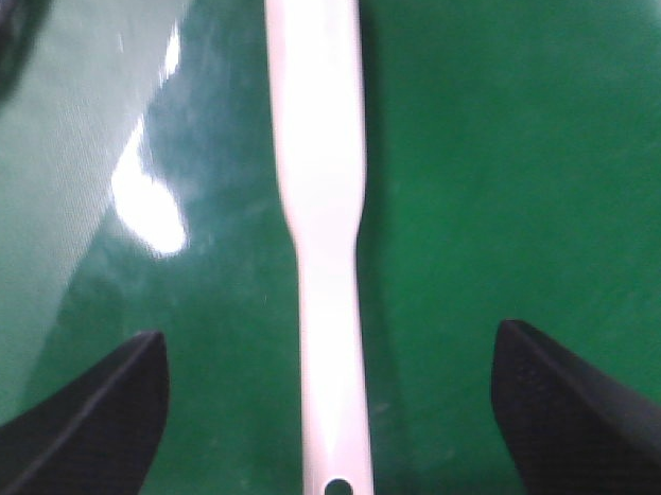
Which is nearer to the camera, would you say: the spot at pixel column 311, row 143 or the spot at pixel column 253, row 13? The spot at pixel column 311, row 143
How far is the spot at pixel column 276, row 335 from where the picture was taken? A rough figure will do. 27 cm
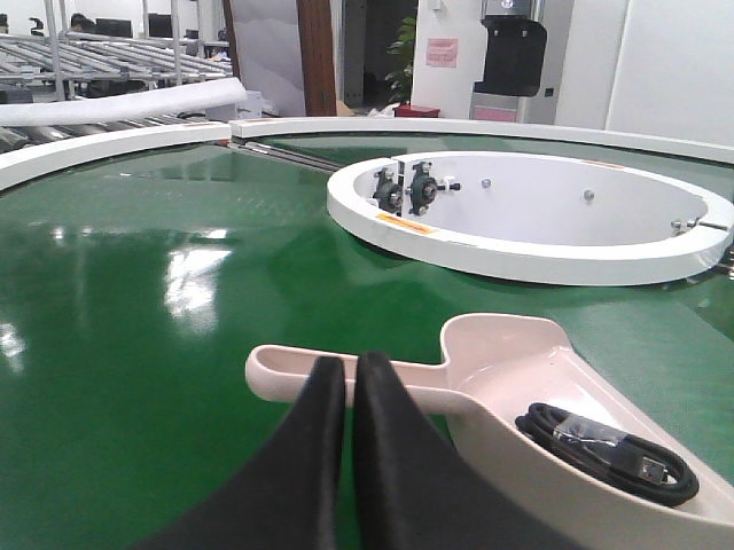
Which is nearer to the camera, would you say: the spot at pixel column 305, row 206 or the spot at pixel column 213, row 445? The spot at pixel column 213, row 445
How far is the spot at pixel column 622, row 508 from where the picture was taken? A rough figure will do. 25 cm
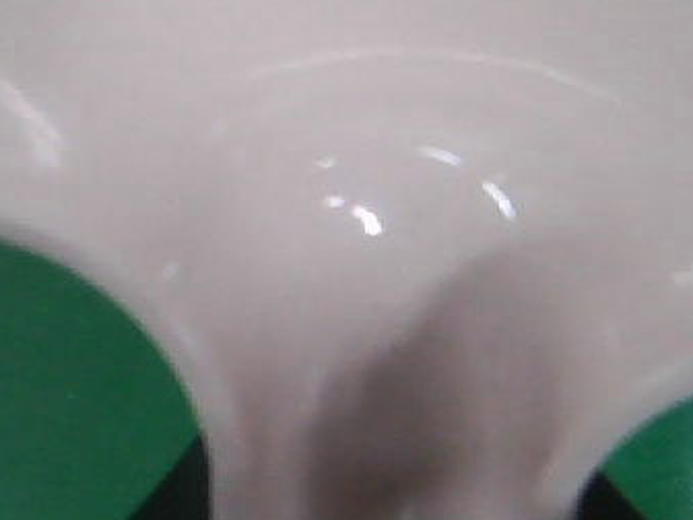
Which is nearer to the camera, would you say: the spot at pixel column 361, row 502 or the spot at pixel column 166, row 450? The spot at pixel column 361, row 502
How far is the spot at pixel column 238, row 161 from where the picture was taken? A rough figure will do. 11 cm
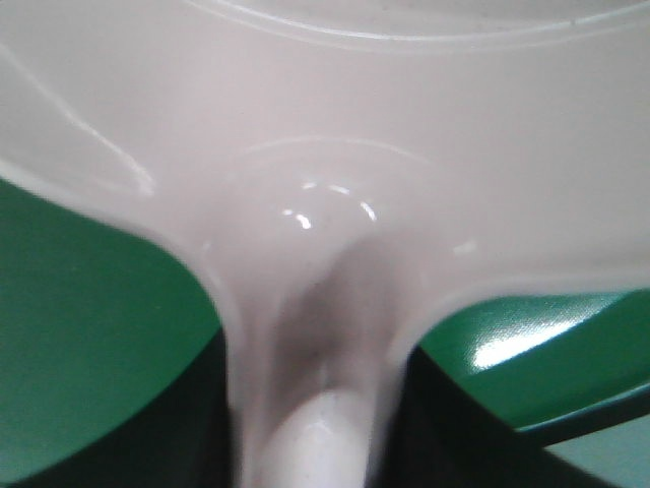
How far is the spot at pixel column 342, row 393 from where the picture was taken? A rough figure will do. 10 cm
